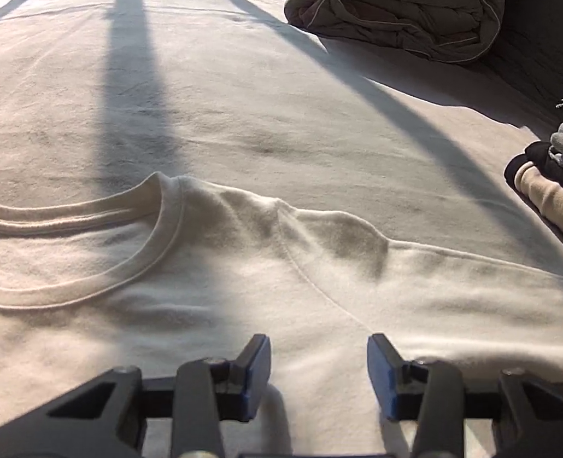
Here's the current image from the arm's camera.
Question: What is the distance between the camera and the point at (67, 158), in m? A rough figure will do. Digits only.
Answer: 0.28

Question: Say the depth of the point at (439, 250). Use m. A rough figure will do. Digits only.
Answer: 0.26

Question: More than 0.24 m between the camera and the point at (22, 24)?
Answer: Yes

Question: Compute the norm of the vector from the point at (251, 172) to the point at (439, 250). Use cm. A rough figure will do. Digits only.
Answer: 15

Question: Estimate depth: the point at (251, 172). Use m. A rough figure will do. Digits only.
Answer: 0.31

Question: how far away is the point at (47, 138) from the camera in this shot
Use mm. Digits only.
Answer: 292

